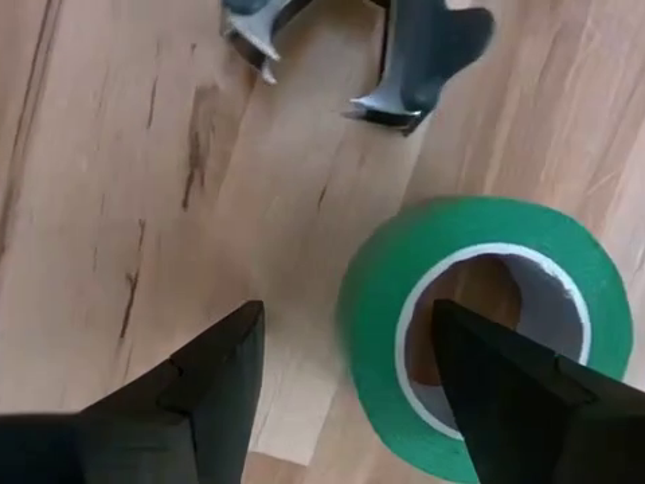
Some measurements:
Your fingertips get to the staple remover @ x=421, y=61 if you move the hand 0.4 in right, 2.3 in up and 0.1 in back.
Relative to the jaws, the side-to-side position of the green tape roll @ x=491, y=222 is 1.1 in right.
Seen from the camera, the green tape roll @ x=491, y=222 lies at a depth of 3.6 in.
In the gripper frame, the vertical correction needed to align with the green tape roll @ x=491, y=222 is 1.1 in up.
